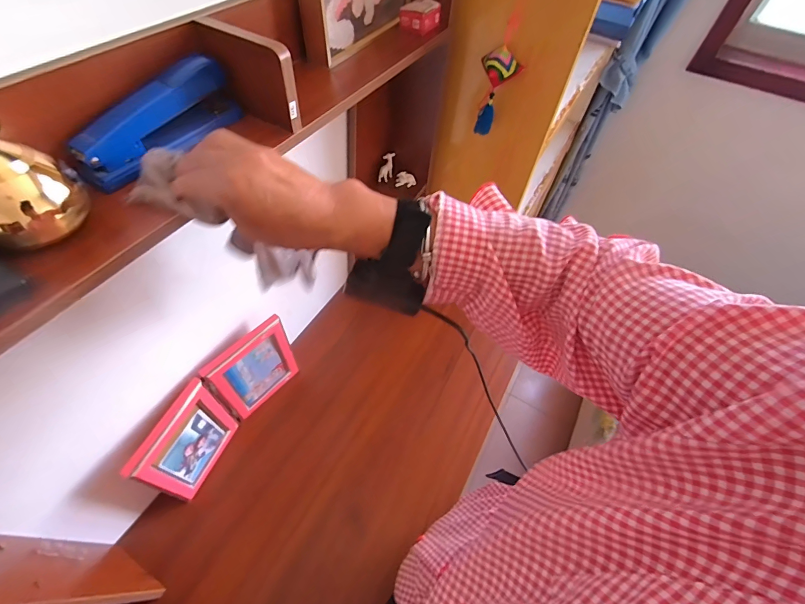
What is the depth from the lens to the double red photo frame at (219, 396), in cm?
65.0
